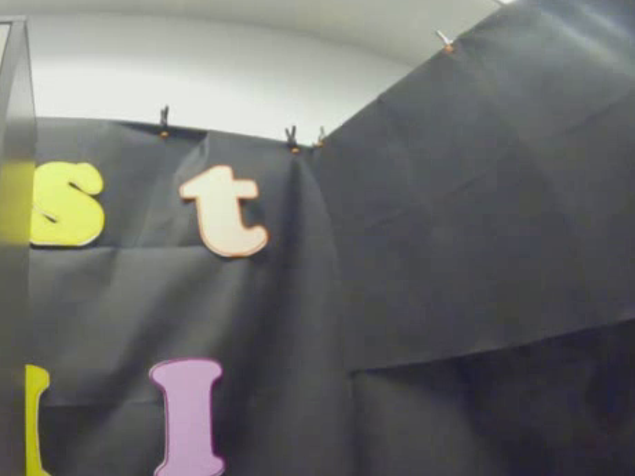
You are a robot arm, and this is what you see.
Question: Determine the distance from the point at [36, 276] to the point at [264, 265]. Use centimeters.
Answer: 51.3 cm

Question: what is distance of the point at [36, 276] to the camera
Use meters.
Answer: 0.750 m

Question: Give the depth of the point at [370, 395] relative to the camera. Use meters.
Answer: 0.969 m

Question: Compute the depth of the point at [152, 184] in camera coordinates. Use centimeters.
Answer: 102.2 cm

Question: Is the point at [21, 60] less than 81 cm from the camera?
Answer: Yes

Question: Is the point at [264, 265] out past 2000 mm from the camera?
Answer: No

